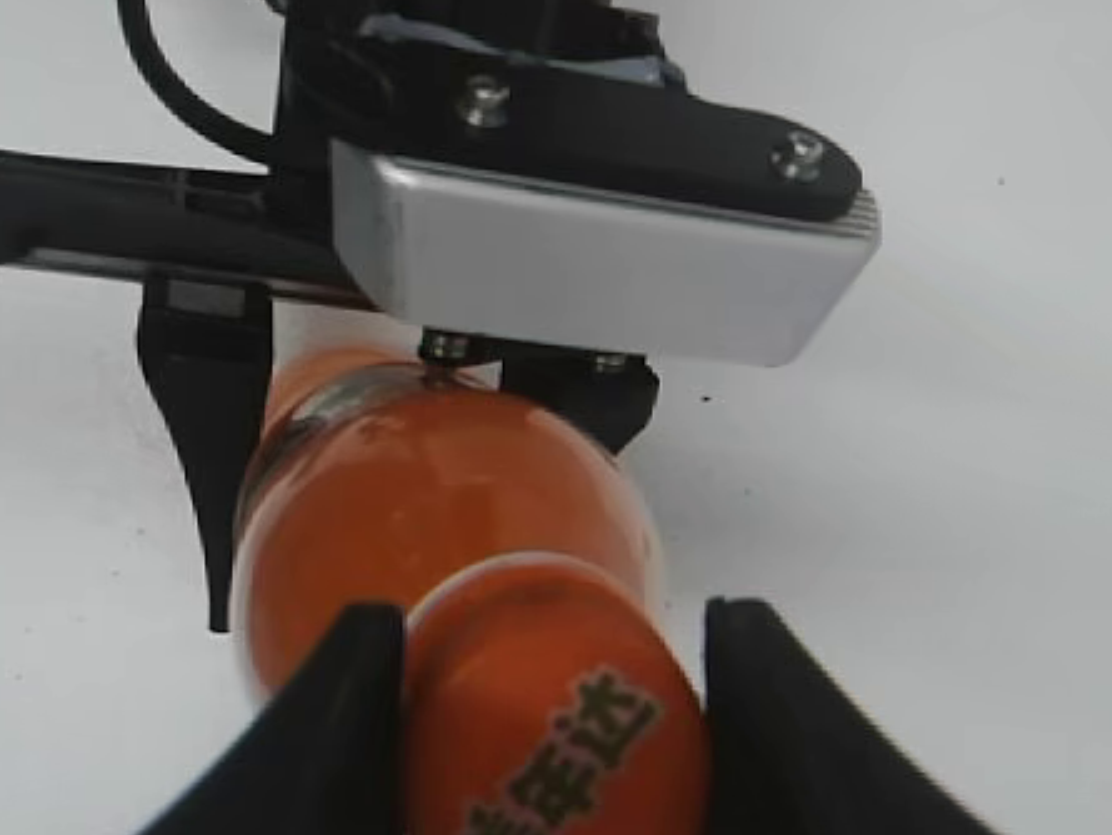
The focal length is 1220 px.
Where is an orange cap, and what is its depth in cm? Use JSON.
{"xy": [556, 741], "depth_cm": 10.6}
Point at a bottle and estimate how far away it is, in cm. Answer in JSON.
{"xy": [423, 491], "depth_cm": 15.6}
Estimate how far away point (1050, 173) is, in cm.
38.6
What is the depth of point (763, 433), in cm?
37.1
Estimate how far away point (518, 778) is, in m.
0.106
